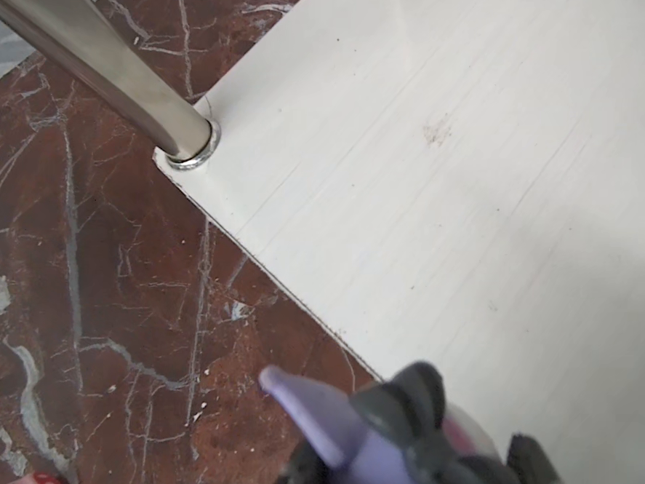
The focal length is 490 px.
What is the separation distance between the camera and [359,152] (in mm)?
224

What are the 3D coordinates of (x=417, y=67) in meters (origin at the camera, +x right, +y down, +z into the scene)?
(0.047, -0.080, 0.230)

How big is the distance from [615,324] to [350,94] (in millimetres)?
153

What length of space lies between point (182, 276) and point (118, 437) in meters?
0.083

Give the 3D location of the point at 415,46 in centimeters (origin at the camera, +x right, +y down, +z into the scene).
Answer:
(4.8, -9.3, 23.6)

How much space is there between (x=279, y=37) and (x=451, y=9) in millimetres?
100

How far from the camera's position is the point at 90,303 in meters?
0.343

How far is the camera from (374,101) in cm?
23.2

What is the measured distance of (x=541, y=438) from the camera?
0.151 metres

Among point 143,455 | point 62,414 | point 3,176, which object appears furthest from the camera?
point 3,176

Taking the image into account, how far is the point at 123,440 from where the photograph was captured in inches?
11.53

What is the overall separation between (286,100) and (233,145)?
34 mm

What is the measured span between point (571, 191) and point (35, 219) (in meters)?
0.372

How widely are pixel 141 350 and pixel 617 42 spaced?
29.3cm

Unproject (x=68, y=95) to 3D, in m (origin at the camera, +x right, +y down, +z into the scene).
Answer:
(-0.210, -0.119, 0.453)

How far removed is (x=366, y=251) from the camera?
20.2 cm

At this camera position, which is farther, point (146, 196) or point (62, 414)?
point (146, 196)

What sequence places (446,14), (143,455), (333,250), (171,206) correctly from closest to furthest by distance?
1. (333,250)
2. (446,14)
3. (143,455)
4. (171,206)

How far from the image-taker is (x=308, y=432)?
0.292 ft

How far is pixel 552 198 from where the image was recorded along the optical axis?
17.8 cm

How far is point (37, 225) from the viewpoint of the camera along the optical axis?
0.394 metres

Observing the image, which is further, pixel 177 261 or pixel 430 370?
pixel 177 261

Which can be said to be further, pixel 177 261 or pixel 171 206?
pixel 171 206
